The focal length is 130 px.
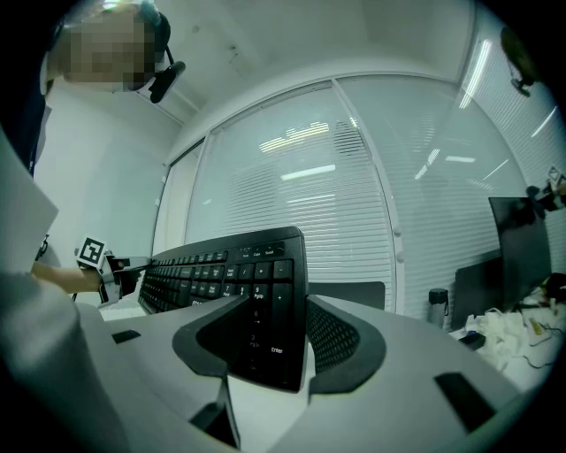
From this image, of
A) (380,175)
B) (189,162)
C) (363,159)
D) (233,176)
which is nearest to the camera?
(380,175)

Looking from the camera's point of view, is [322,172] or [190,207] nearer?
[322,172]

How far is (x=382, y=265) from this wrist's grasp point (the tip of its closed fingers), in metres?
0.464

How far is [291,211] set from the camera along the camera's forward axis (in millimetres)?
579

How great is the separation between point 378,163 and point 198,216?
3.563 feet

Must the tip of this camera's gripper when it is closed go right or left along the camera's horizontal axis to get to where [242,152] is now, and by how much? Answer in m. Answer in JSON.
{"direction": "left", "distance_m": 0.253}

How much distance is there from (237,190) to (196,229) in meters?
0.408

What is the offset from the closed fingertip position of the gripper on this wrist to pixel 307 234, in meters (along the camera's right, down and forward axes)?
(0.113, -0.030, 0.419)

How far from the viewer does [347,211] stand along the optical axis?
0.480 meters

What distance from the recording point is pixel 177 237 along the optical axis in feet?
3.365

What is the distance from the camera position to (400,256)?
1.189ft

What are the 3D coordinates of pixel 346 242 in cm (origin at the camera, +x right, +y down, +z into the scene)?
(24.0, 5.0, 45.9)

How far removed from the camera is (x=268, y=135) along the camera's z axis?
762mm

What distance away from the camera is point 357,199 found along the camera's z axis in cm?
47.2

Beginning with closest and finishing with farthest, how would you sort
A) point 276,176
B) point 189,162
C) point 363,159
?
1. point 363,159
2. point 276,176
3. point 189,162

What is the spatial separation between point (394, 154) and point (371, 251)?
43.5cm

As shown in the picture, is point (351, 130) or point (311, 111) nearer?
point (351, 130)

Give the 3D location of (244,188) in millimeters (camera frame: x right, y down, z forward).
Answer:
(-207, -236, 730)

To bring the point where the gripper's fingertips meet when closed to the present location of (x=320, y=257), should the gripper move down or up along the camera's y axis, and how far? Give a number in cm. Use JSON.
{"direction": "down", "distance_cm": 5.5}

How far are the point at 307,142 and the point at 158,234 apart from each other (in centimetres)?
177.4

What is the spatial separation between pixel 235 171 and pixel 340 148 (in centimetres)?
62.7

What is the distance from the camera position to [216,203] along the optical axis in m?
0.802

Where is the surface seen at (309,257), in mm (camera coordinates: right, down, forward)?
(109, 107, 503)

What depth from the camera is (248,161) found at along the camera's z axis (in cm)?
77.5

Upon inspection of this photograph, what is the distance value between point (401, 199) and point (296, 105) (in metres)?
0.903

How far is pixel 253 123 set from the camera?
875mm

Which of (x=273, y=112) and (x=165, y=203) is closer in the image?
(x=273, y=112)
